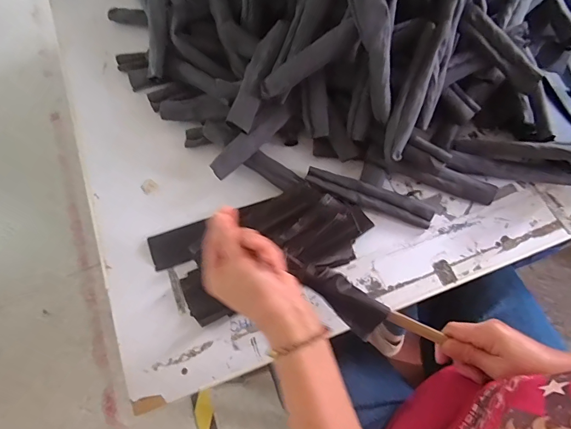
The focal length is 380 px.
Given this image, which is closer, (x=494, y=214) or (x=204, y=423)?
(x=494, y=214)

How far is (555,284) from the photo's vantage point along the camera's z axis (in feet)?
4.097

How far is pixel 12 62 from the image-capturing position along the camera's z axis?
5.732ft

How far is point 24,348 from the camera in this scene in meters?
1.271

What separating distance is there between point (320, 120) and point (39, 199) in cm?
132.8

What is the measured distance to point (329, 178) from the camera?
55.7cm

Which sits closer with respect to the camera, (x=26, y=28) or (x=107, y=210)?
(x=107, y=210)

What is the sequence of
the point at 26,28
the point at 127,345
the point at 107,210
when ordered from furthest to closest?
1. the point at 26,28
2. the point at 107,210
3. the point at 127,345

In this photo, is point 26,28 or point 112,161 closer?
point 112,161

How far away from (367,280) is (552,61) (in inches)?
18.07

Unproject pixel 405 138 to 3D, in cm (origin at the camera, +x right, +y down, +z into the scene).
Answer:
(16.7, -10.6, 53.5)

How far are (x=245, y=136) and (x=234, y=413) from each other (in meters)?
0.937

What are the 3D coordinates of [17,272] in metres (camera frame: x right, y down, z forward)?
(-0.945, 0.204, 1.355)

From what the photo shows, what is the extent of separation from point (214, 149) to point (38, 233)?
1.154 m

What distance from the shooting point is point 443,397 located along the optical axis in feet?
1.423

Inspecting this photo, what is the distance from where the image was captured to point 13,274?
53.32 inches

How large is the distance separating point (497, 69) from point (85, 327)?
4.480 feet

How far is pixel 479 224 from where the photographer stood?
54.5 cm

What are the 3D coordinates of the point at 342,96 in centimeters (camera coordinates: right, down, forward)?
(8.6, -17.7, 57.7)

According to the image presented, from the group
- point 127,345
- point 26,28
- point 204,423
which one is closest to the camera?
point 127,345

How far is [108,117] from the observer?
0.653 meters

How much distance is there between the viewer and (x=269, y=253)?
1.263 ft

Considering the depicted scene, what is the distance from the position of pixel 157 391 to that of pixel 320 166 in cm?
37.7
